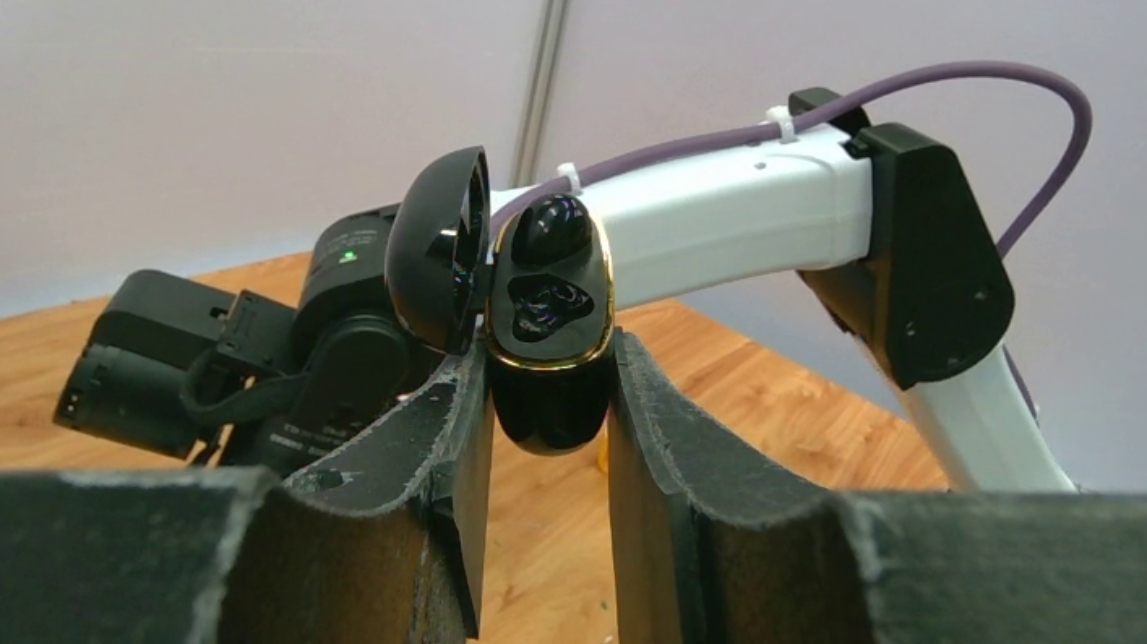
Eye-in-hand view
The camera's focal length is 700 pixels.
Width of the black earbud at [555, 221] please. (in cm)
roughly 1.5 cm
